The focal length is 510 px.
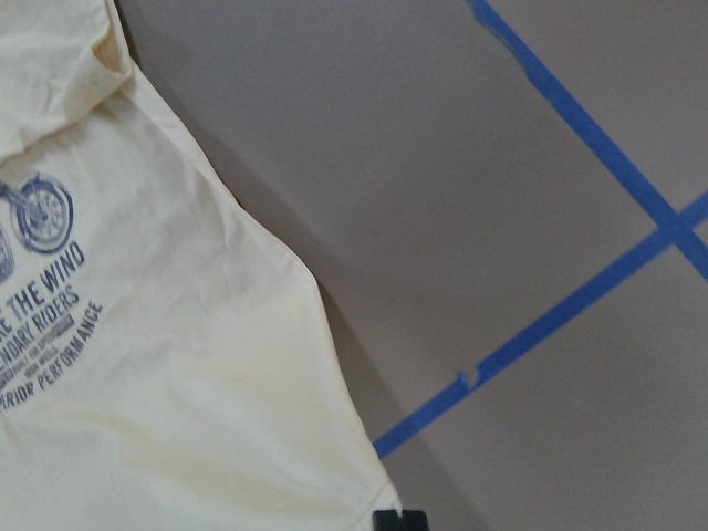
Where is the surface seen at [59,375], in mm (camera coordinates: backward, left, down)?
(-330, 191, 72)

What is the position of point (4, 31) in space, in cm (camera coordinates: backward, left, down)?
(-34.0, 23.5, -15.6)

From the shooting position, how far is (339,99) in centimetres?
28.7

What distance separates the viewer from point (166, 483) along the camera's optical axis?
10.90 inches

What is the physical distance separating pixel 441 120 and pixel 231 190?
5.10 inches

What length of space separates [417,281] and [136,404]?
7.16 inches

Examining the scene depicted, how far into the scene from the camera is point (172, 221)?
0.31m

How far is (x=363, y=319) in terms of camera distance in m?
0.29

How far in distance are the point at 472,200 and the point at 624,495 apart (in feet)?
0.56

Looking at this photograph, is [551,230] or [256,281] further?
[256,281]

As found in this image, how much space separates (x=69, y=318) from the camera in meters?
0.33

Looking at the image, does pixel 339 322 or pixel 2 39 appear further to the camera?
pixel 2 39

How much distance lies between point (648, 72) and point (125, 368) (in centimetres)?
33.0

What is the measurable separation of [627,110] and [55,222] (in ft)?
1.11

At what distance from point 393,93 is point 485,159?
0.06 meters

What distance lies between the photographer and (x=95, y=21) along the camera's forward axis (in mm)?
321

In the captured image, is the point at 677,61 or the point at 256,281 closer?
the point at 677,61

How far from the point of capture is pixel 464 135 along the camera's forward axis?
27.1 cm

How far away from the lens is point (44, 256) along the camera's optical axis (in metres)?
0.33

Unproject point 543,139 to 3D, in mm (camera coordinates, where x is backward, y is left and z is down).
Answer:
(-261, -96, -63)

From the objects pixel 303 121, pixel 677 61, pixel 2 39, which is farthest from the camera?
pixel 2 39

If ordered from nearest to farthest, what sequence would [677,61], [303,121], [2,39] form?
[677,61], [303,121], [2,39]

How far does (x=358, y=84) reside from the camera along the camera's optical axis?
28.4 cm
